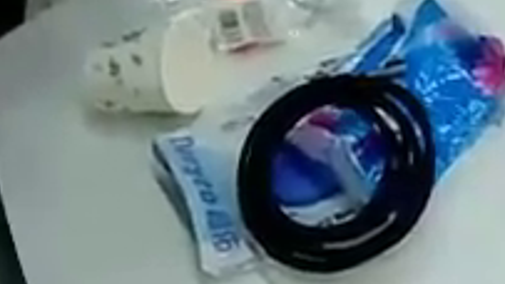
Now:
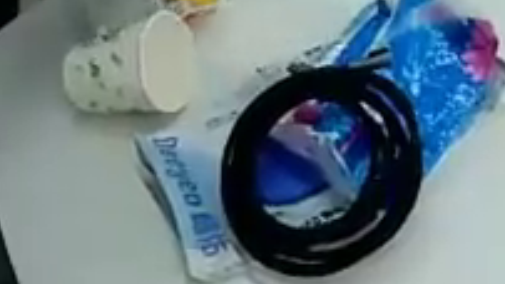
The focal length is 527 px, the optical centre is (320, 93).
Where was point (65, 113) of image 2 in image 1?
[81, 111]
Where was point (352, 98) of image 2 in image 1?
[368, 105]
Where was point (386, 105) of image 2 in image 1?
[402, 113]
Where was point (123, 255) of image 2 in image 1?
[133, 250]
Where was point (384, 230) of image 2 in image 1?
[395, 231]
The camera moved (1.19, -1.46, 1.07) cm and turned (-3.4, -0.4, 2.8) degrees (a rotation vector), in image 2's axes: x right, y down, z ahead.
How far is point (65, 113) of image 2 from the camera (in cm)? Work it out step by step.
In image 1: (81, 111)
Lens distortion: too large to triangulate
Estimated depth ≈ 39.7 cm
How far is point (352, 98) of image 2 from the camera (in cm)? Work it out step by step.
In image 1: (368, 105)
Lens distortion: small
Without the rotation = (368, 105) rotated by (3.4, 0.4, -2.8) degrees = (372, 71)
Disparity in y = 71 - 98 = -27 px
Pixels from centre = 71 - 93 = -22 px
Depth = (focal length · move down - pixels from centre · move ahead) / disparity = (527 · (-1.46) - (-22) · 1.07) / (-27) = (-769.42 - (-23.54)) / (-27) = -745.88 / (-27) = 27.6 cm
